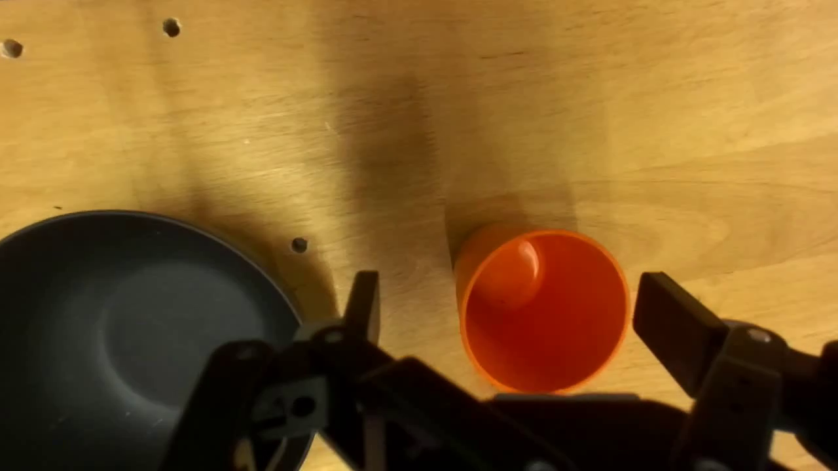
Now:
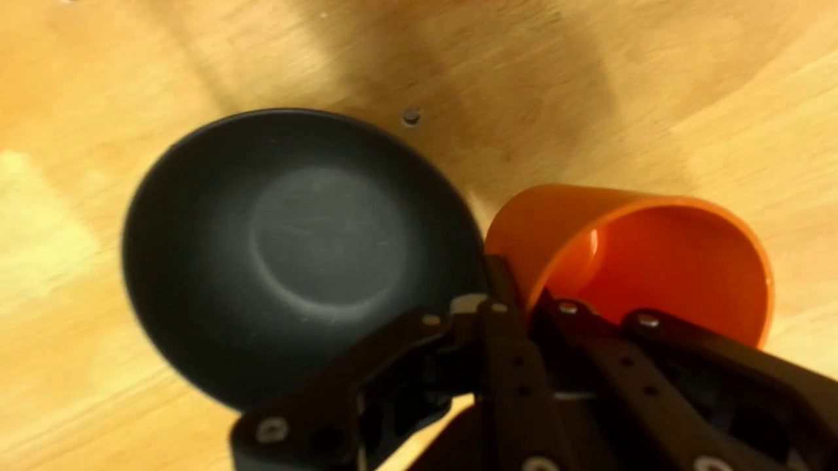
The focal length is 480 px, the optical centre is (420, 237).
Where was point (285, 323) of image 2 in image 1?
[106, 414]
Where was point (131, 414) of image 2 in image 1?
out of view
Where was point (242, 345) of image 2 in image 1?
[45, 429]
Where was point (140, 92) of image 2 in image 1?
[44, 152]
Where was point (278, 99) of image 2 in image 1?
[179, 196]
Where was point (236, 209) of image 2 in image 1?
[97, 284]
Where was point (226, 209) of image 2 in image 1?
[86, 282]
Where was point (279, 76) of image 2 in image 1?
[187, 178]
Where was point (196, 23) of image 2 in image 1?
[125, 112]
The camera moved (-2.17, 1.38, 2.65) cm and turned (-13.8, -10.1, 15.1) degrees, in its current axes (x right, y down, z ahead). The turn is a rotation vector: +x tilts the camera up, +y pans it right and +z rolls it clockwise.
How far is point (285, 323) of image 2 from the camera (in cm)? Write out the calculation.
In image 1: (106, 414)
Lens distortion: small
Without the rotation = (106, 414) rotated by (13.8, 10.1, -15.1) degrees = (264, 337)
Parallax in x = 264 - 285 = -21 px
Pixels from centre = 264 - 420 = -156 px
Depth = (focal length × move right - pixels from centre × move ahead) / parallax = (480 × (-2.17) - (-156) × 2.65) / (-21) = (-1041.6 - (-413.4)) / (-21) = -628.2 / (-21) = 29.9 cm
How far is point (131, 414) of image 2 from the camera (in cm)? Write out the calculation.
In image 1: out of view, so can't triangulate
Depth by eye ≈ 33.5 cm
